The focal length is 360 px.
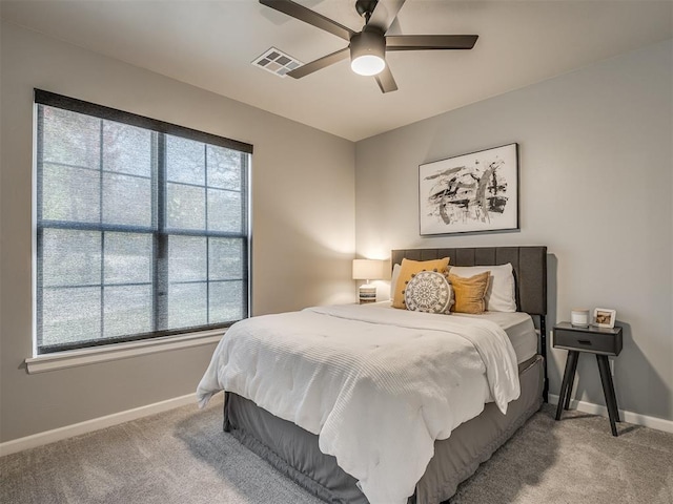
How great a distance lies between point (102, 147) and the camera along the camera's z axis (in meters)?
2.73

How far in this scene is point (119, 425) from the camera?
2682mm

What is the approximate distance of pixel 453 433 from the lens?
1765mm

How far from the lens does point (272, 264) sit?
12.5 ft

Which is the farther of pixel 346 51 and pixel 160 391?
pixel 160 391

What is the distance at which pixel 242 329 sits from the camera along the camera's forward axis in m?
2.38

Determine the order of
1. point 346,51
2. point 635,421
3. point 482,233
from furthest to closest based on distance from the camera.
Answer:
point 482,233
point 635,421
point 346,51

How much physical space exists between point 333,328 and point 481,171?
2.26m

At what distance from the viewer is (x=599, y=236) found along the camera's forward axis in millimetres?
2828

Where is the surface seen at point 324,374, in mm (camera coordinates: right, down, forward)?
(-57, 578, 1710)

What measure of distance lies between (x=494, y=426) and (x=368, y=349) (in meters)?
1.05

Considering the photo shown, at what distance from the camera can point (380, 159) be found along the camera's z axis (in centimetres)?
446

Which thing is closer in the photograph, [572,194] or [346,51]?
[346,51]

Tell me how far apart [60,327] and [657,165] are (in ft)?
14.4

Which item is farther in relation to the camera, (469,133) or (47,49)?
(469,133)

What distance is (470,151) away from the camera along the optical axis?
11.8 feet

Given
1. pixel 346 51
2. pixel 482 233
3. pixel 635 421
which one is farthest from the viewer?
pixel 482 233

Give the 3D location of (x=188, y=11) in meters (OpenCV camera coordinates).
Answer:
(-0.92, -1.51, 2.26)

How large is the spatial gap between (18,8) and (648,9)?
3.91m

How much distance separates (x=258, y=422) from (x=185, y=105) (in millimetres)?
2664

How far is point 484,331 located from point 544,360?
1270 millimetres

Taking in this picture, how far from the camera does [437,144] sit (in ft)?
12.7

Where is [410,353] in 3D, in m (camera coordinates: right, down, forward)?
(0.35, 0.47, 1.69)
